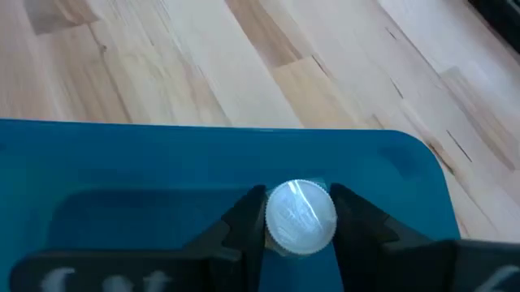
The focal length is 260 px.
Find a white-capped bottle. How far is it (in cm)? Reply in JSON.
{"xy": [301, 214], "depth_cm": 9.7}
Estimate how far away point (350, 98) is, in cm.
19.9
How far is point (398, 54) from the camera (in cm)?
22.2
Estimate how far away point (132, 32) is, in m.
0.189
